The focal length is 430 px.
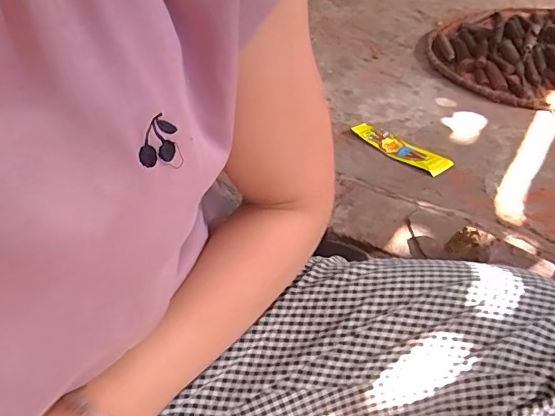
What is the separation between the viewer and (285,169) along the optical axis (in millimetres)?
285

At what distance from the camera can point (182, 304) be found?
0.289 meters

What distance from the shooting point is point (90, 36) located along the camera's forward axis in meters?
0.154

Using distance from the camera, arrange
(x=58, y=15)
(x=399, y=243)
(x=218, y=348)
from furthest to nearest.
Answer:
(x=399, y=243), (x=218, y=348), (x=58, y=15)

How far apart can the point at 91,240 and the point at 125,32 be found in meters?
0.079

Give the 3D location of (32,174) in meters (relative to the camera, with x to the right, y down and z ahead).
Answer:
(-0.090, -0.012, 0.158)

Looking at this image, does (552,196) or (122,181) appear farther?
(552,196)

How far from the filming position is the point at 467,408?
350 mm

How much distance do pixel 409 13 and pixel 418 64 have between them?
29.3cm

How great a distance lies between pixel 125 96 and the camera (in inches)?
6.37

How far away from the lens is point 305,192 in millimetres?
300

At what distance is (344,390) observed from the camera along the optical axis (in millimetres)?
361

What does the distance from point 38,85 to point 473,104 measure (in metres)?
0.894

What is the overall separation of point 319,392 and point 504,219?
40.5 centimetres

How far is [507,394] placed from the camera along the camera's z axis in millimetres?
337

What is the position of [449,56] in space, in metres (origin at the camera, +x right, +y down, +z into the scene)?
(0.398, -0.349, 1.005)

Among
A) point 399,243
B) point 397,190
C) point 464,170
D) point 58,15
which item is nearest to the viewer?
point 58,15

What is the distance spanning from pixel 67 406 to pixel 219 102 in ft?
0.664

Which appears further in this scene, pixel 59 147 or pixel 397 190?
pixel 397 190

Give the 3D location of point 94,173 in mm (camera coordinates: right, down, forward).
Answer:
(-70, -13, 164)

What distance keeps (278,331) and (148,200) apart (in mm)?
234

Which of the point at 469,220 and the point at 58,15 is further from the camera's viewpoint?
the point at 469,220

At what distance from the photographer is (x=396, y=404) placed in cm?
35.6
